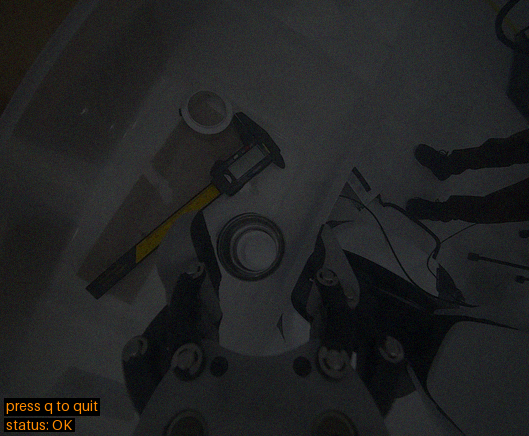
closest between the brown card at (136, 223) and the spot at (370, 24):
the brown card at (136, 223)
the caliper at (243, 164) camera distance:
19.9 cm
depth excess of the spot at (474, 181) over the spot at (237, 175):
97.6 cm
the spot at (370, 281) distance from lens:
76.4 cm
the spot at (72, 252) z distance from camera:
18.3 cm
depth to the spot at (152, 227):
19.8 cm
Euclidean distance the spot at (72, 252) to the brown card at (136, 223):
6.6 cm
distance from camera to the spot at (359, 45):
24.0 cm
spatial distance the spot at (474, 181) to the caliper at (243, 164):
171.2 cm
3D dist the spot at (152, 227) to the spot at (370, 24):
37.8 cm
